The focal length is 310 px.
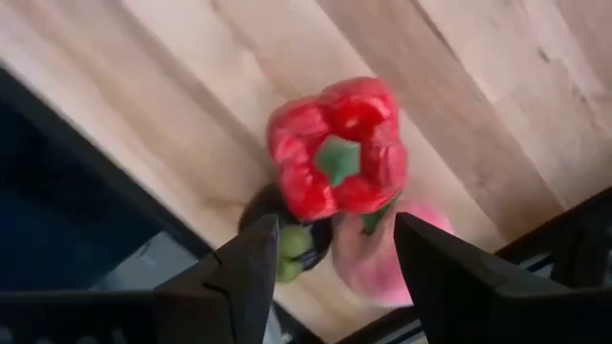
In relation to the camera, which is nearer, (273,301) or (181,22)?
(181,22)

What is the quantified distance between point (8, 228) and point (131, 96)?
7.37 inches

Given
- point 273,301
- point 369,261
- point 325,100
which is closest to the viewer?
point 325,100

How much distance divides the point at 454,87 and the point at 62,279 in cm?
38.4

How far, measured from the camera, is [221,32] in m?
0.197

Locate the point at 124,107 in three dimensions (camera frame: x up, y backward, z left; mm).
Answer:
(47, -223, 136)

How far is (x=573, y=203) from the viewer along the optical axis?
225mm

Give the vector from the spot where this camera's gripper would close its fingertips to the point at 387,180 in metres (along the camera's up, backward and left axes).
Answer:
(0.015, -0.029, -0.023)

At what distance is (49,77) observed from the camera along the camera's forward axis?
0.218 metres

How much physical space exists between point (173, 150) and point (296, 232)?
0.119m

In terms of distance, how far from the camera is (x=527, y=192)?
225mm

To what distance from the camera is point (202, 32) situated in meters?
0.198

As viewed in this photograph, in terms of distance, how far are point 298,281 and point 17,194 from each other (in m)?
0.252

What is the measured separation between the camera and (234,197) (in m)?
0.247

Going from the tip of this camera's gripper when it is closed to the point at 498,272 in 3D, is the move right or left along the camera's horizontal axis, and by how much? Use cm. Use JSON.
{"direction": "right", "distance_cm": 2.8}

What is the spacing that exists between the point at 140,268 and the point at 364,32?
0.910ft

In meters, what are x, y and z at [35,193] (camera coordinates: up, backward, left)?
(-0.018, -0.259, 0.234)

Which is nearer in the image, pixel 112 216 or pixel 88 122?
pixel 88 122

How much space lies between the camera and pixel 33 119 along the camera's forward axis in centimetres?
23.1

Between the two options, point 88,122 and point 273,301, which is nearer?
point 88,122

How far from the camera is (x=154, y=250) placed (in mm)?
276

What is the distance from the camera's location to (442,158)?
0.220 metres

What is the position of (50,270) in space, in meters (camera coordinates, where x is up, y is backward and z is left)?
(-0.095, -0.294, 0.252)

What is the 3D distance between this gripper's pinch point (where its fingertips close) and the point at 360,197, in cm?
3.6

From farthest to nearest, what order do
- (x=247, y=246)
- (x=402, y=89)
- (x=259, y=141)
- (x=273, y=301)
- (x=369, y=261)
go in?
(x=273, y=301), (x=259, y=141), (x=402, y=89), (x=369, y=261), (x=247, y=246)

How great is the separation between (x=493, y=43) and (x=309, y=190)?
0.149 m

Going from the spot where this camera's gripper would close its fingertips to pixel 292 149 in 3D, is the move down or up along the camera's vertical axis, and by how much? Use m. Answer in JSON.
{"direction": "up", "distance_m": 0.028}
